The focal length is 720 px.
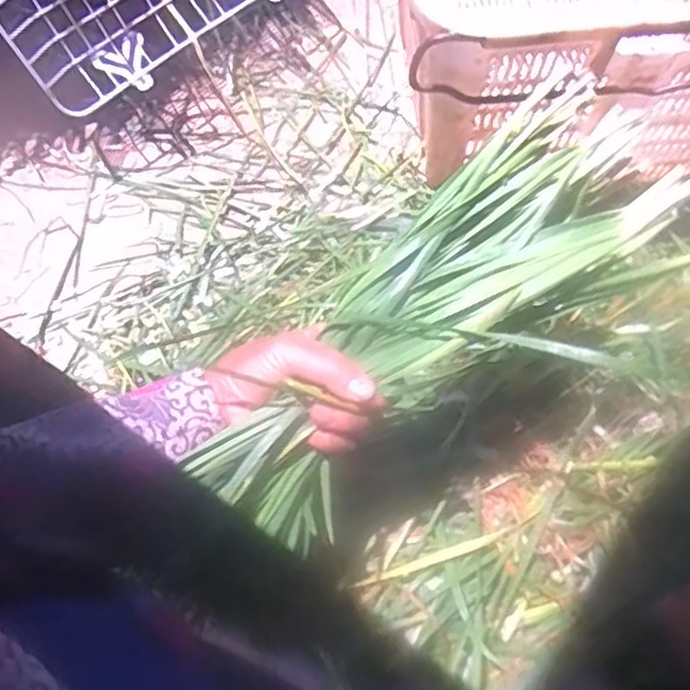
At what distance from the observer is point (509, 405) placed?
0.66 meters

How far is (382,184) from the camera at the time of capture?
96.3 cm

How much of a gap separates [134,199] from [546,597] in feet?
2.30

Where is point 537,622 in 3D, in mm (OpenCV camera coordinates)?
(153, 217, 603)

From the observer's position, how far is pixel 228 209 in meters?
0.96

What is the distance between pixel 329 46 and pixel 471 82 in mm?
439

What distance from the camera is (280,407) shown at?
0.44m

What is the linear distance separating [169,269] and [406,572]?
0.51 m

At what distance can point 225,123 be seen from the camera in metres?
1.01

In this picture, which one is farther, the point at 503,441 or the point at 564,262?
the point at 503,441

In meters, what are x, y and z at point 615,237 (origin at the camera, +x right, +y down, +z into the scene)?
(0.159, -0.064, 0.423)

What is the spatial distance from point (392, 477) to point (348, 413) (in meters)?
0.21

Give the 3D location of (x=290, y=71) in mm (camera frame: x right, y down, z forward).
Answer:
(-82, -414, 1045)

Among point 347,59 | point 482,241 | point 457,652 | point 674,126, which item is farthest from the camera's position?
point 347,59

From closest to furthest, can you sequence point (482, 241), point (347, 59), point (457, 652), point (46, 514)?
point (46, 514) < point (482, 241) < point (457, 652) < point (347, 59)

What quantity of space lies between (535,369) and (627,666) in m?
0.24

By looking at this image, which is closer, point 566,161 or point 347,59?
point 566,161

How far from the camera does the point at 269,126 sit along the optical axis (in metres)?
1.01

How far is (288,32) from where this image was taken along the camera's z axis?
1.07 metres

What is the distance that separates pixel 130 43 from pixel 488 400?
24.90 inches

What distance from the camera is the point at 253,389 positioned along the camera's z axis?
451 millimetres

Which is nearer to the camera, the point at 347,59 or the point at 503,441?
the point at 503,441

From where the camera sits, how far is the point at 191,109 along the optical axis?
3.328ft
